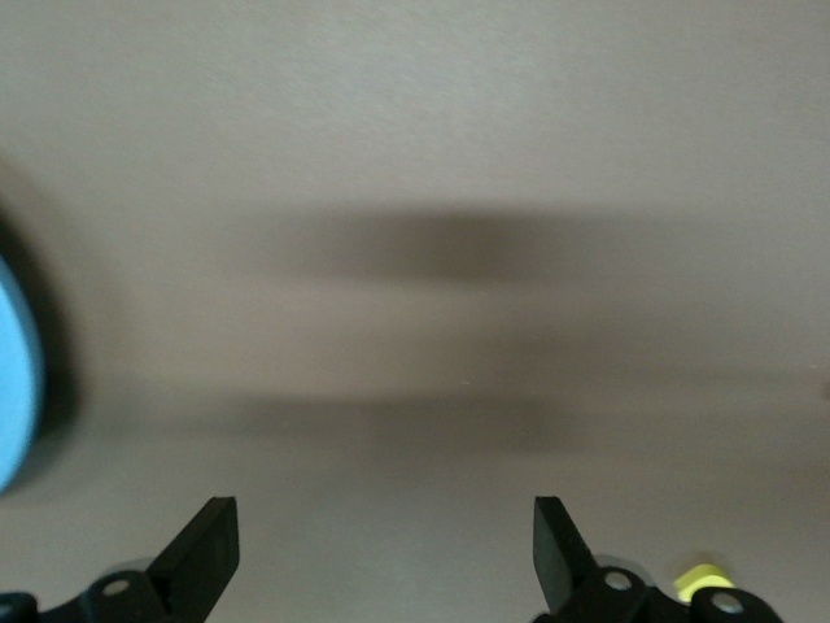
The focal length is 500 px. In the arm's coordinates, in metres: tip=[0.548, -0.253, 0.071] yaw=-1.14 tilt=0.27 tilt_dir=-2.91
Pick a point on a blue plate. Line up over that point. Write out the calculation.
Blue plate: pixel (30, 386)
Where the gripper would land: (405, 393)
Error right in the image ≈ -0.159 m
Error up in the image ≈ 0.017 m
Image right, in the arm's axes = (cos(yaw), sin(yaw)) = (cos(-1.14), sin(-1.14)) = (0.418, -0.909)
Image up, in the arm's axes = (-sin(yaw), cos(yaw)) = (0.909, 0.418)
Move = error right · image right + error up · image up = -0.159 · (0.418, -0.909) + 0.017 · (0.909, 0.418) = (-0.051, 0.152) m
Goal = tip + move = (0.548, -0.253) + (-0.051, 0.152) = (0.497, -0.101) m
Distance to move = √((-0.051)² + 0.152²) = 0.160 m
Lined up to begin with (within 0.02 m)? 0.160 ≥ 0.02, so no
